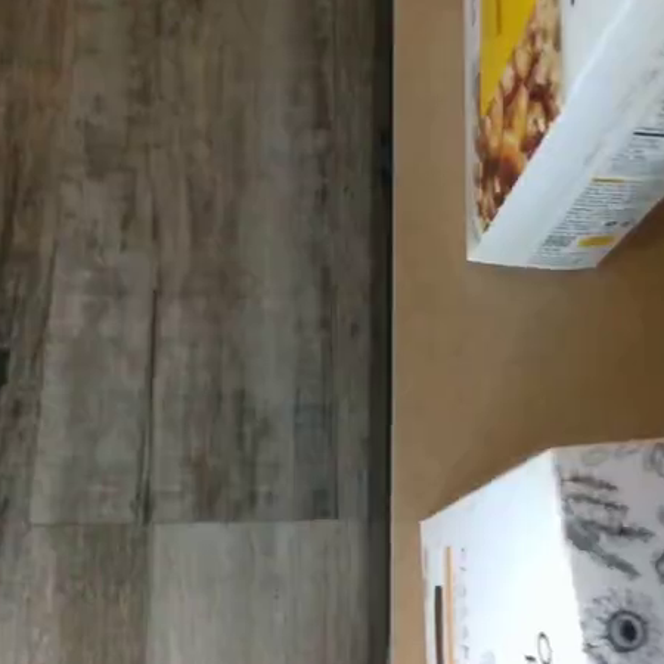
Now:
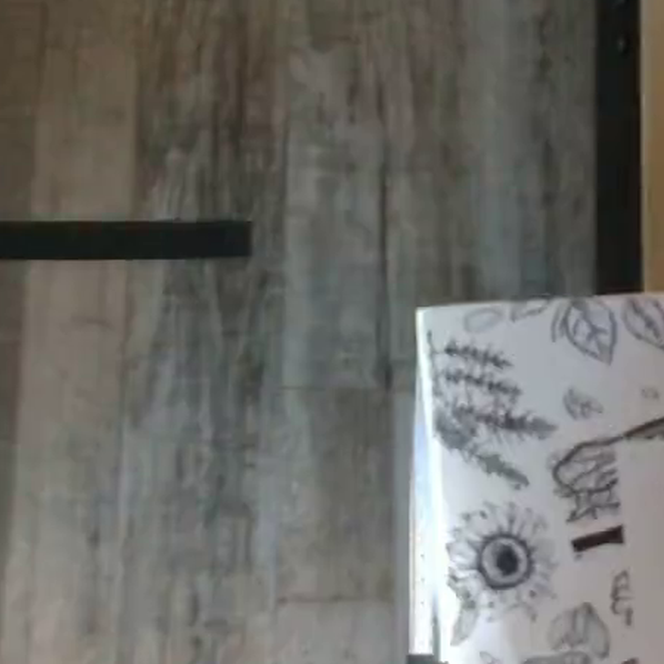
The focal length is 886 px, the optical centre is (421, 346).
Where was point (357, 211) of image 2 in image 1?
[125, 337]
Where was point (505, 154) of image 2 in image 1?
[283, 280]
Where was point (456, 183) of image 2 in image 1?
[231, 308]
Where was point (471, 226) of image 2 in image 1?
[245, 351]
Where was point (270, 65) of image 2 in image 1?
[42, 193]
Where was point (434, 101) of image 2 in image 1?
[211, 228]
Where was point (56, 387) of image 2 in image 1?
out of view
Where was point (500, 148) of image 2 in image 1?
[278, 274]
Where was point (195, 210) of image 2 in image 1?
out of view
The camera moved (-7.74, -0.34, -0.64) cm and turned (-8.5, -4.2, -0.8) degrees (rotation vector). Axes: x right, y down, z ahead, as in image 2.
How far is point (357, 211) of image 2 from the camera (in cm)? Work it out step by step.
In image 1: (125, 337)
Lens distortion: small
Corrected for the turn = (125, 337) rotated by (8.5, 4.2, 0.8) degrees = (193, 202)
Shift in x = 193 − 357 = -164 px
Pixels from centre = 193 − 421 = -228 px
Depth = (focal length × move right − pixels from centre × move ahead) / shift = (886 × (-7.74) − (-228) × (-0.64)) / (-164) = (-6857.64 − 145.92) / (-164) = -7003.56 / (-164) = 42.7 cm
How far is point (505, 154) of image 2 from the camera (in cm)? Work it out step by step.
In image 1: (283, 280)
Lens distortion: small
Corrected for the turn = (283, 280) rotated by (8.5, 4.2, 0.8) degrees = (349, 145)
Shift in x = 349 − 505 = -156 px
Pixels from centre = 349 − 421 = -72 px
Depth = (focal length × move right − pixels from centre × move ahead) / shift = (886 × (-7.74) − (-72) × (-0.64)) / (-156) = (-6857.64 − 46.08) / (-156) = -6903.72 / (-156) = 44.3 cm
